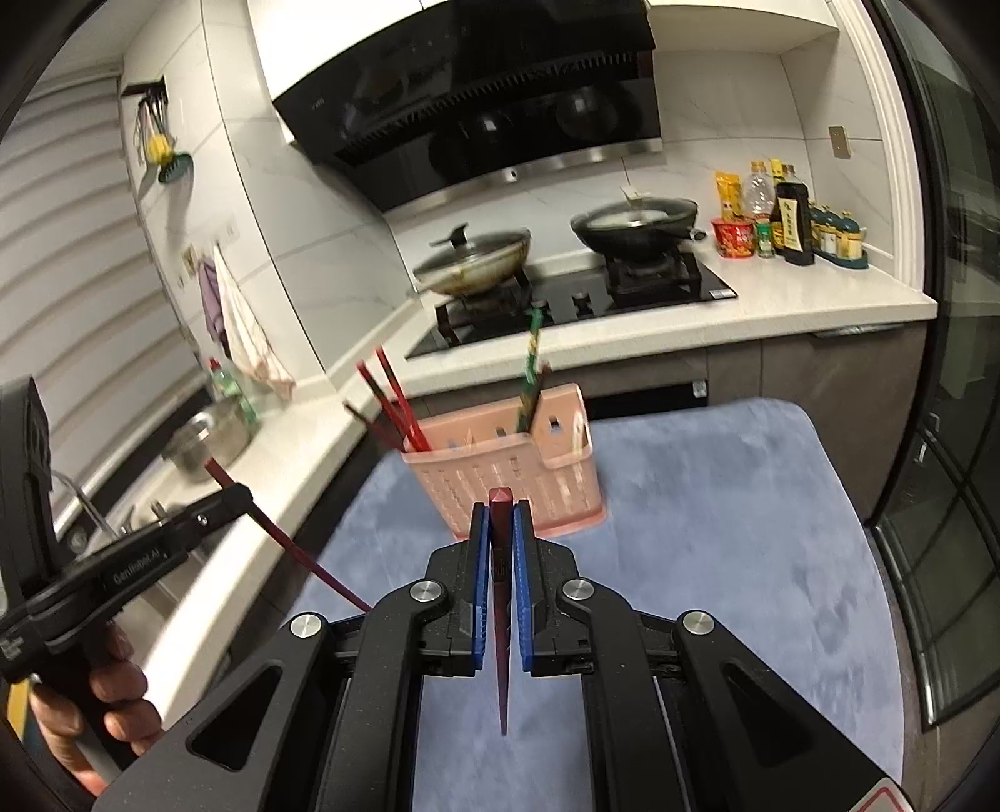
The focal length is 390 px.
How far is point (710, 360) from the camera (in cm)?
65.8
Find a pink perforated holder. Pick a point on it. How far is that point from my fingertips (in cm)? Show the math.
Where the fingertips would meet: at (506, 526), depth ≈ 12.9 cm
Pink perforated holder: at (539, 466), depth ≈ 37.3 cm
Forward = object depth - fingertip depth = 37.3 - 12.9 = 24.4 cm
Right of the fingertips ≈ 3.5 cm
Down from the fingertips ≈ 0.9 cm
Distance = √(forward² + right² + down²) = √(24.4² + 3.5² + 0.9²) = 24.7 cm
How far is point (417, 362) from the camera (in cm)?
86.4
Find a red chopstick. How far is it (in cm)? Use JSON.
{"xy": [394, 381], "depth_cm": 41.6}
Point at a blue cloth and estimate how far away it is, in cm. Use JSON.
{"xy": [730, 514], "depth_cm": 36.1}
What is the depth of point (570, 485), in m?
0.391
